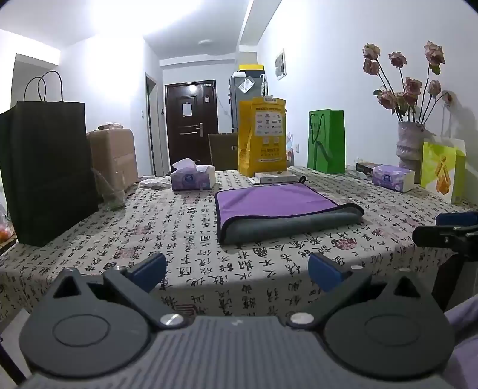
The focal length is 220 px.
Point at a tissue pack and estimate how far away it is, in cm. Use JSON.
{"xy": [192, 176], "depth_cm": 70.8}
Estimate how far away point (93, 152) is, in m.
0.576
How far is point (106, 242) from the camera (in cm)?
38.2
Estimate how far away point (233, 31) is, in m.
3.048
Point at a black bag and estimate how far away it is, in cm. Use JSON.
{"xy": [47, 171], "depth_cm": 36.9}
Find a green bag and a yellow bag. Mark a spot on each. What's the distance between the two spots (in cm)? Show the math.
Green bag: pixel (327, 141), depth ≈ 84.0 cm
Yellow bag: pixel (261, 138), depth ≈ 81.4 cm
Offset in the image plane ≈ 27.8 cm
Depth offset = 84.0 - 81.4 = 2.6 cm
Distance = √(offset in the image plane² + depth offset²) = √(27.8² + 2.6²) = 27.9 cm
